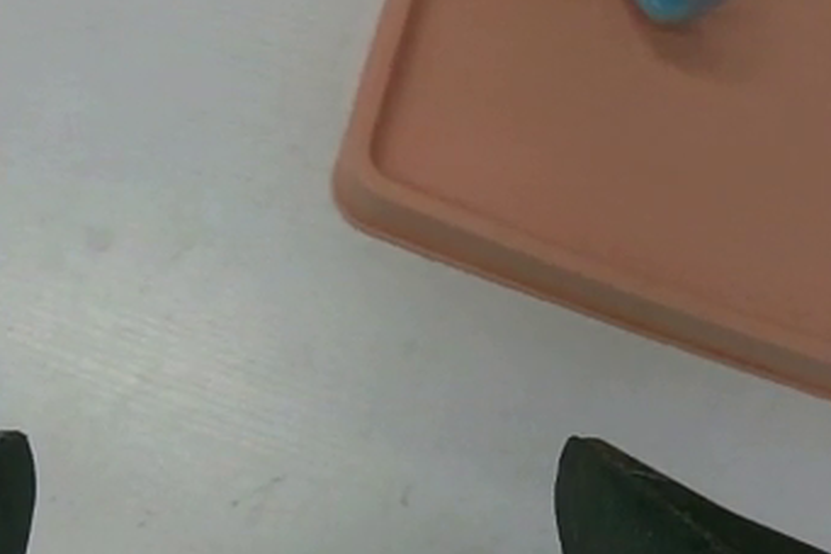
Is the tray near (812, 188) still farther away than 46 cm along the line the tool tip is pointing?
no
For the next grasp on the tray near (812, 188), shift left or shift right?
Confirmed: right.
